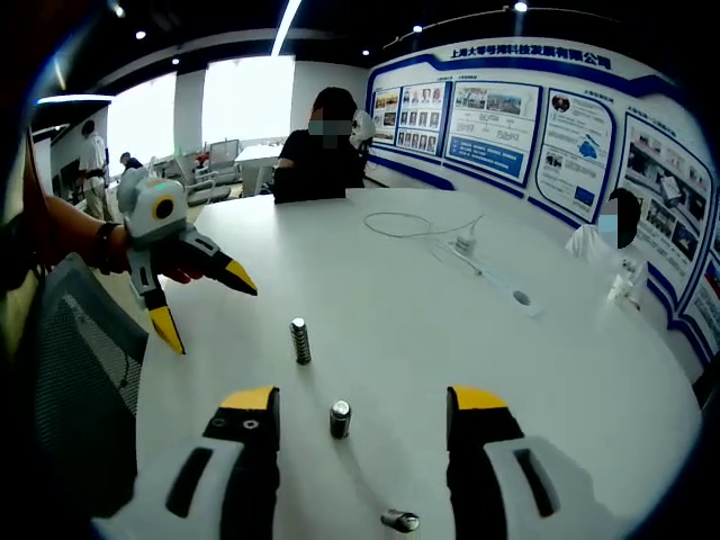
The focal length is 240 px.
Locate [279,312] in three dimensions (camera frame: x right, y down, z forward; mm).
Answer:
(-112, 46, 295)

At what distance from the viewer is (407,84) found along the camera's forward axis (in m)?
2.70

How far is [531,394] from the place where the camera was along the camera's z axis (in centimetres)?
20.9

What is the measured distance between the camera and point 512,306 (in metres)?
0.35

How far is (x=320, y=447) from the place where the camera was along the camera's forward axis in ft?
0.53

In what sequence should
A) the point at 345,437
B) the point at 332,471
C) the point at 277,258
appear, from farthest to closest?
the point at 277,258
the point at 345,437
the point at 332,471

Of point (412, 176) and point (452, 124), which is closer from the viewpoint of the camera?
point (452, 124)

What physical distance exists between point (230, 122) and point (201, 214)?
3.99 meters

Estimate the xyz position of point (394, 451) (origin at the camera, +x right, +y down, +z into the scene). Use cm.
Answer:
(2.6, 15.2, 16.4)

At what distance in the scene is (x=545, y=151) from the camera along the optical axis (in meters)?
1.39

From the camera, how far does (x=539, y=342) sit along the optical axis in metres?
0.28

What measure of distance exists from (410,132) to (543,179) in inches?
87.11

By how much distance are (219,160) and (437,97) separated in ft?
9.87

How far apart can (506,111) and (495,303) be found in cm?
237.5

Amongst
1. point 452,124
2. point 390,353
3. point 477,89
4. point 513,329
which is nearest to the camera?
point 390,353

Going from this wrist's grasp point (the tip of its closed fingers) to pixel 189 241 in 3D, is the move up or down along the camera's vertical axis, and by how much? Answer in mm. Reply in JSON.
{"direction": "up", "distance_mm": 104}

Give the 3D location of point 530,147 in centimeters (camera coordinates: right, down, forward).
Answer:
(151.3, -118.0, 152.0)

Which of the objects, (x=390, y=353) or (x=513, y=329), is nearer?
(x=390, y=353)

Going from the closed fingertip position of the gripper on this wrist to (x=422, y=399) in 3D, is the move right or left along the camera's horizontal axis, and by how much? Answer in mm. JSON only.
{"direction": "right", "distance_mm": 54}

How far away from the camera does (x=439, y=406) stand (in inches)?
8.02

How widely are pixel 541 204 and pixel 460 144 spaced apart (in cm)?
120.7

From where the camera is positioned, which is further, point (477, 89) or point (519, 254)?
point (477, 89)

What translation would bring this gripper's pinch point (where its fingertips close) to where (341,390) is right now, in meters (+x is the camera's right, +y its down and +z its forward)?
(-0.027, 0.050, 0.088)

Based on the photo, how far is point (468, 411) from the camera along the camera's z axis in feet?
0.25

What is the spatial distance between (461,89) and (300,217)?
2777 mm

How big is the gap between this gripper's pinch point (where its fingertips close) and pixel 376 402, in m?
0.10

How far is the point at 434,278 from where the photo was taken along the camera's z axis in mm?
396
